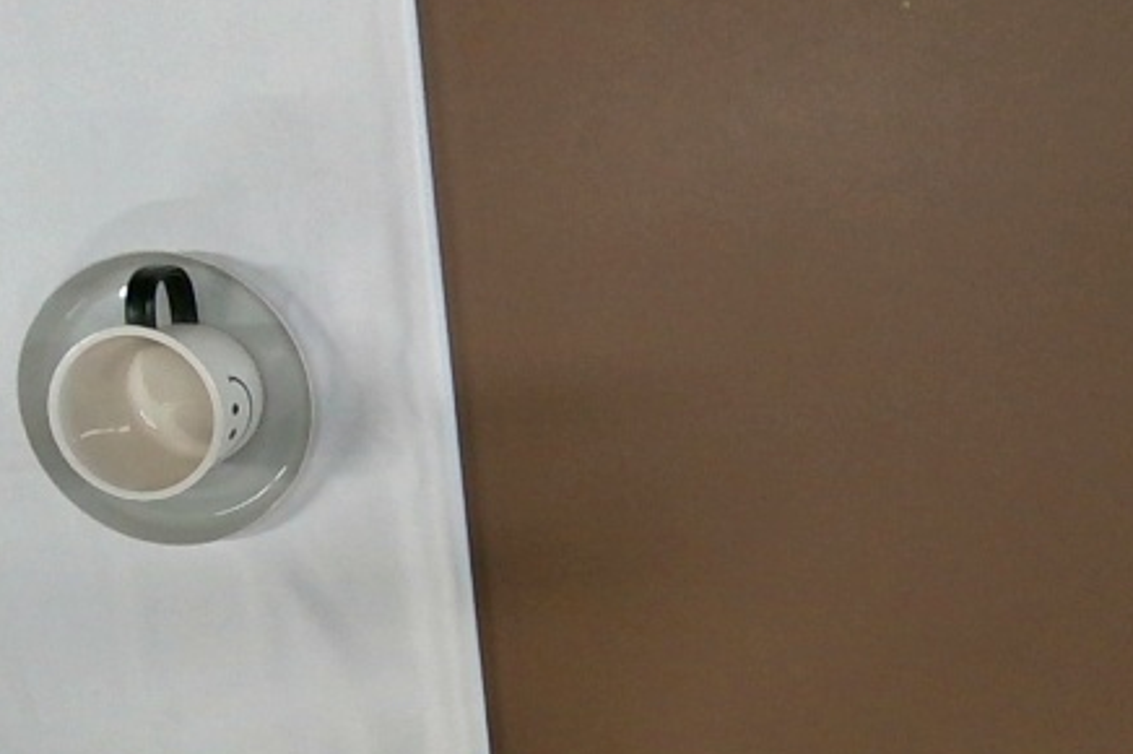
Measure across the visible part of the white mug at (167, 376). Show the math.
Actual span ~ 11.1 cm
Opposite edges: (66, 456), (223, 332)
Span in the image = sqrt((223 - 66)**2 + (456 - 332)**2) = 200 px
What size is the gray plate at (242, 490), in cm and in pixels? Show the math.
Actual span ~ 18.4 cm
Opposite edges: (57, 290), (272, 505)
Span in the image = sqrt((272 - 57)**2 + (505 - 290)**2) = 304 px
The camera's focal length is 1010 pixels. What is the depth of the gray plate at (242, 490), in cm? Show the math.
Distance = focal length * actual span / span in the image = 1010 * 18.4 / 304 = 61.1 cm
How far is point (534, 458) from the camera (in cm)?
64.1
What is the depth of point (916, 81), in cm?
58.5
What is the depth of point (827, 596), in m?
0.656
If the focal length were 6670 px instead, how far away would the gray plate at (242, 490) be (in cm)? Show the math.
Distance = focal length * actual span / span in the image = 6670 * 18.4 / 304 = 403.7 cm
